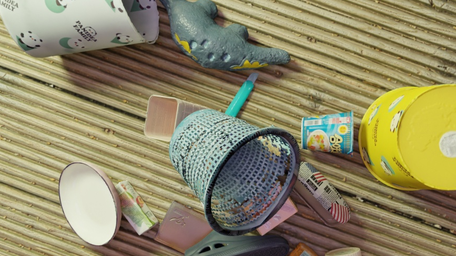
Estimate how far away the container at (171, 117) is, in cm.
102.8
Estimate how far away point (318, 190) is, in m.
1.005
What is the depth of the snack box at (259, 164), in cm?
106.3
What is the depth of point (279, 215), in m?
1.006
